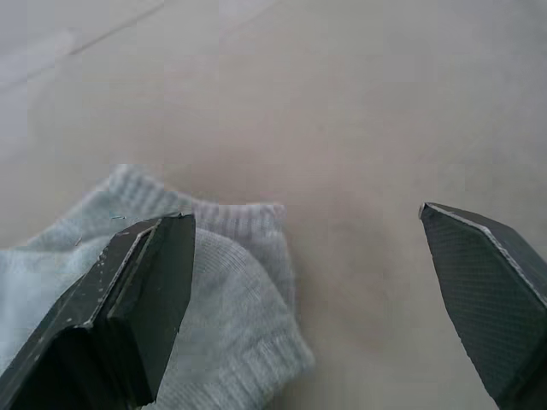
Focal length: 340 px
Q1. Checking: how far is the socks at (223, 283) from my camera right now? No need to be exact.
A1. about 11 cm

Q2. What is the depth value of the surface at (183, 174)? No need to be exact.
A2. about 15 cm

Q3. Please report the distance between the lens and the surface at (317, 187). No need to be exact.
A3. about 15 cm

